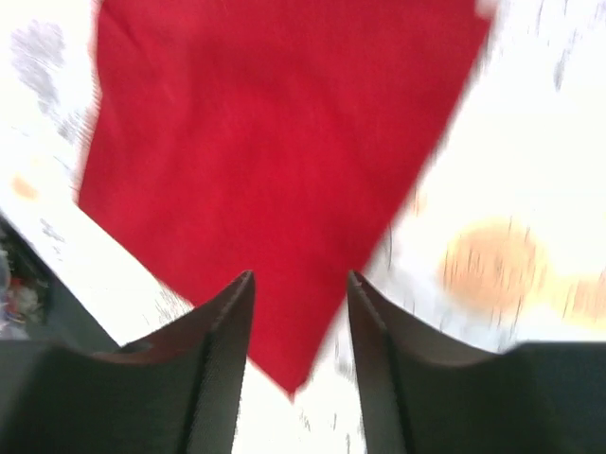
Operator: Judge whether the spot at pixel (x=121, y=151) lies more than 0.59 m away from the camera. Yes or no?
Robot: no
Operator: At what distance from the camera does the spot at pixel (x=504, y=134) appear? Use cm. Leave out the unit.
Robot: 16
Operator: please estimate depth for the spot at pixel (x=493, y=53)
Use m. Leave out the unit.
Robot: 0.15
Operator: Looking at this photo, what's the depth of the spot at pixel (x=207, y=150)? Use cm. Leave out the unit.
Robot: 23
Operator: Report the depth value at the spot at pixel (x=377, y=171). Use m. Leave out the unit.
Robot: 0.18
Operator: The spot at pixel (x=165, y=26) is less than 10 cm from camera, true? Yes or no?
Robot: no
